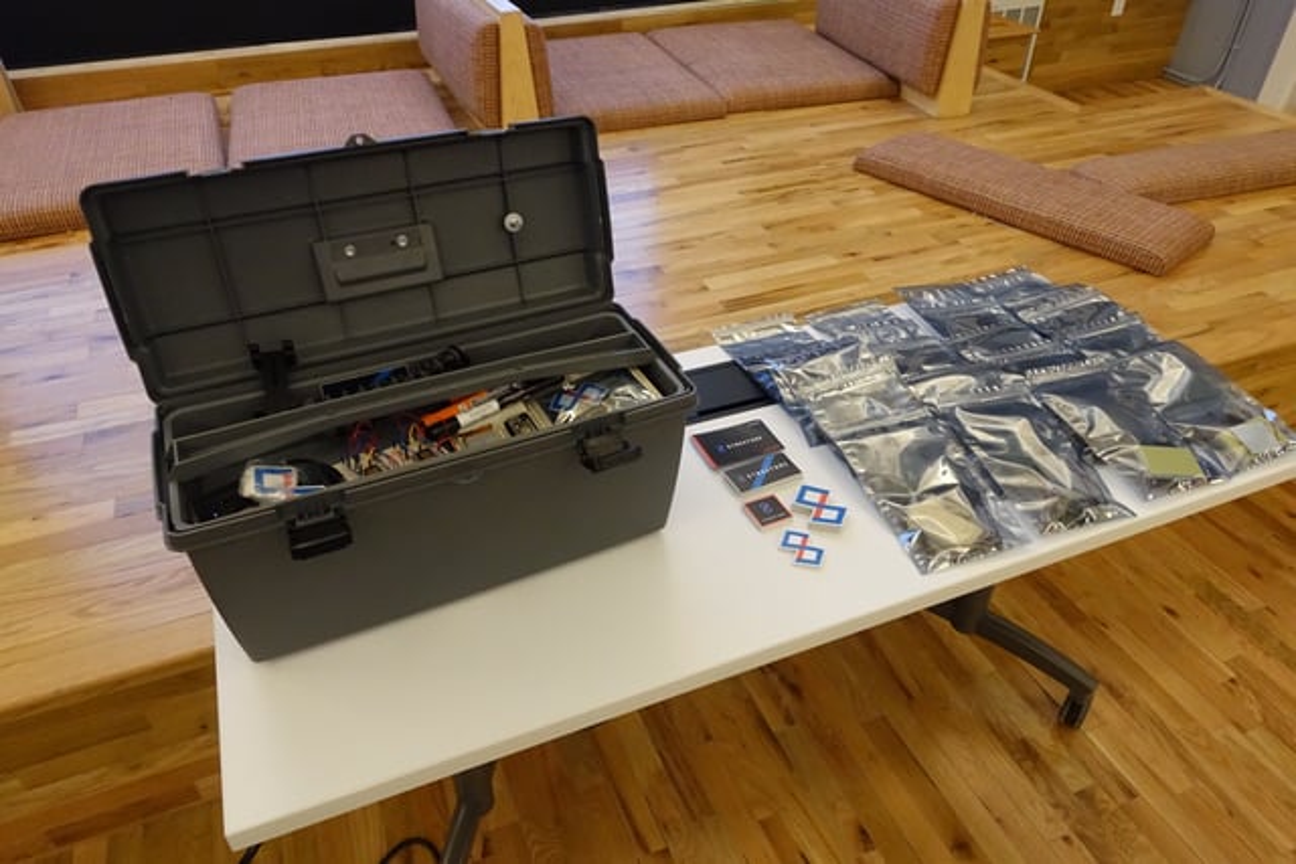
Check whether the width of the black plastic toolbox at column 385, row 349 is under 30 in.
yep
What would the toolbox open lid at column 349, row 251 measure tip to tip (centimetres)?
close to 45.0 cm
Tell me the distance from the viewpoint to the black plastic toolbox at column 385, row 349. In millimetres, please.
Approximately 1066 mm.
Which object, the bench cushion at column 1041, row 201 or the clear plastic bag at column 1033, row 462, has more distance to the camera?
It's the bench cushion.
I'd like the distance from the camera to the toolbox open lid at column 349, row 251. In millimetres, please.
Roughly 1026 mm from the viewpoint.
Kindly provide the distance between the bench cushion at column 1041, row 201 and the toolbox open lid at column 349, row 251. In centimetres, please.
I'd say 130.8 cm.
